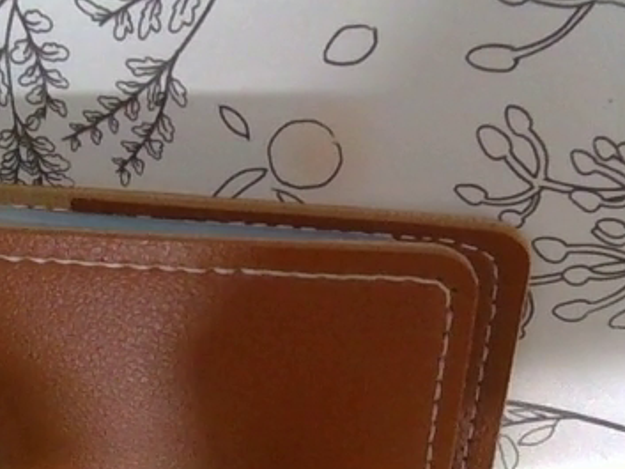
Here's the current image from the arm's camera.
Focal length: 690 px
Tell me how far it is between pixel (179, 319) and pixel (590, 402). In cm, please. 5.8
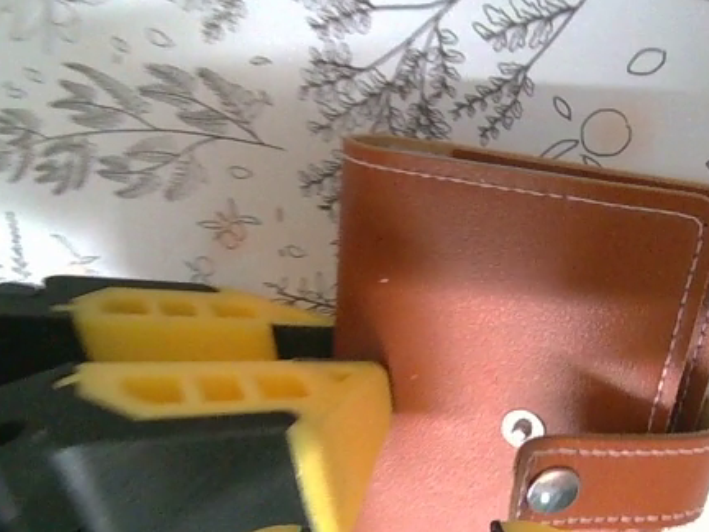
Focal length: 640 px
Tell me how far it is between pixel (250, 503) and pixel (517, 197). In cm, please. 6.9
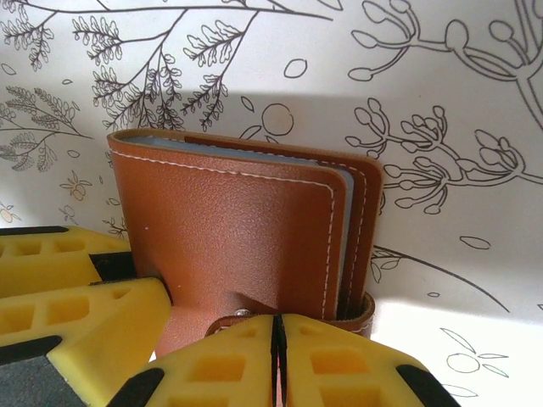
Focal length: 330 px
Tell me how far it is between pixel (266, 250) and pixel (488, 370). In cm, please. 7.5
